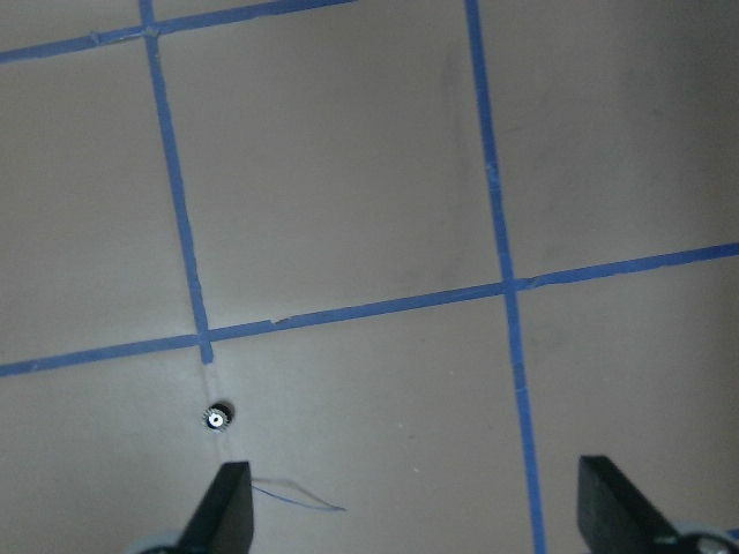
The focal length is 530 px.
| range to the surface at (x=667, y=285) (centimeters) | 42.6 |
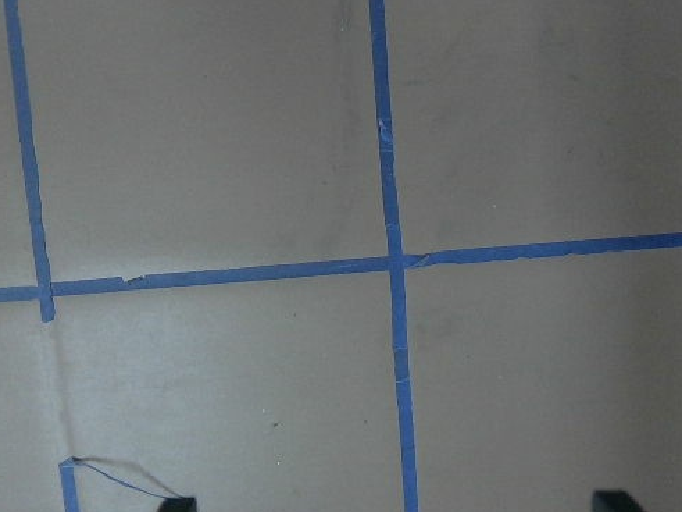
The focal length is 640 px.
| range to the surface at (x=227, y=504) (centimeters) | 46.6 |
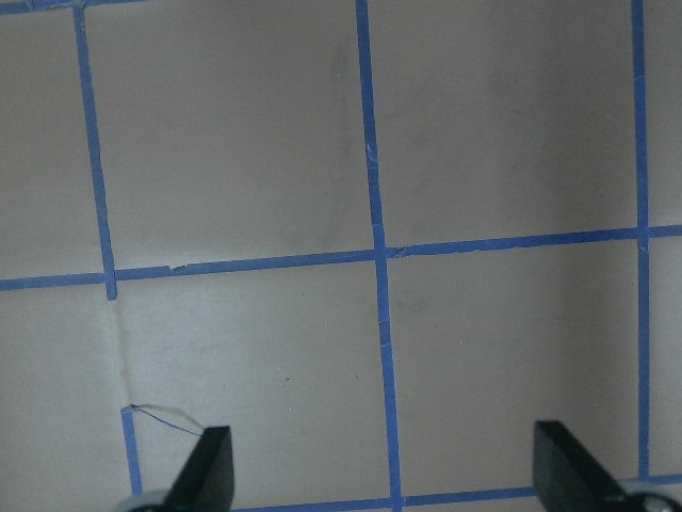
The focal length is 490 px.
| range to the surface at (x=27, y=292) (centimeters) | 44.9 |
